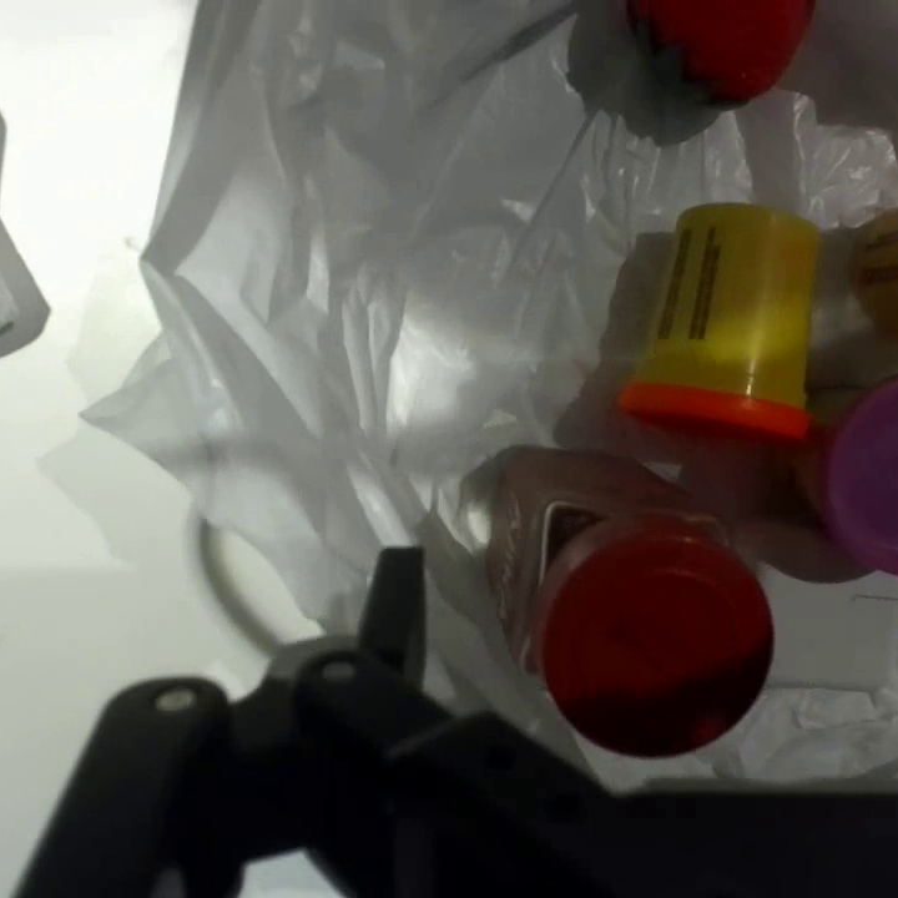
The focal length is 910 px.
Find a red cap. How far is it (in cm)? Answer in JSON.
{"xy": [654, 637], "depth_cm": 17.0}
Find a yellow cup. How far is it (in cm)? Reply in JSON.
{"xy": [721, 378], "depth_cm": 22.8}
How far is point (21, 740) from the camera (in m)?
0.270
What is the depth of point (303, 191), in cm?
21.2
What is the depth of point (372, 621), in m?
0.130
